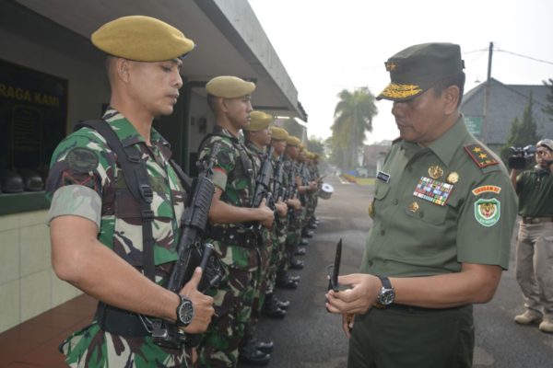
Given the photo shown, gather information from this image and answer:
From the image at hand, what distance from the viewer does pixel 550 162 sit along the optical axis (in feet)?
14.4

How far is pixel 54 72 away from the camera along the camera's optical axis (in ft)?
17.0

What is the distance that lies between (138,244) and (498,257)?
4.22 ft

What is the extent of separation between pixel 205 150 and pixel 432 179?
5.23 feet

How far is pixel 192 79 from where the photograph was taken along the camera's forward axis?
714cm

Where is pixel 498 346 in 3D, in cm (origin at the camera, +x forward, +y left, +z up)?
(396, -218, -160)

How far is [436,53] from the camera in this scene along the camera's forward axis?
168cm

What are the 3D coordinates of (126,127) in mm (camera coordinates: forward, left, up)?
(1550, 576, 218)

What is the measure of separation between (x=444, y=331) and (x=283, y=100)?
853 centimetres

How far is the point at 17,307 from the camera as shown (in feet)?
12.0

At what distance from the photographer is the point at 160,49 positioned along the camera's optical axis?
1.52 metres

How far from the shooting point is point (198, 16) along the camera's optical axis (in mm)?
3887

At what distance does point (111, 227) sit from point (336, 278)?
819 millimetres

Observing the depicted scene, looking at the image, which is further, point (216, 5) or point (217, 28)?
point (217, 28)

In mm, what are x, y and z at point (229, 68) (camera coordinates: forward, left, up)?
(6250, 722, 1795)

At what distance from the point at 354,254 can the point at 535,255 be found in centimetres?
380

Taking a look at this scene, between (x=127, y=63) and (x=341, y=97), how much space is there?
5749cm

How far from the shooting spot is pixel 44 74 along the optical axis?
4.99 metres

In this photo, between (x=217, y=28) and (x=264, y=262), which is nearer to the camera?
(x=264, y=262)

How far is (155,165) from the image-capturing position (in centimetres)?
160

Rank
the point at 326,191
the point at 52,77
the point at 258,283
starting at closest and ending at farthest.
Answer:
1. the point at 258,283
2. the point at 52,77
3. the point at 326,191

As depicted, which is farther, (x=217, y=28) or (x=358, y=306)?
(x=217, y=28)

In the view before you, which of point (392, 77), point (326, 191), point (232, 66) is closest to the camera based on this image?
point (392, 77)
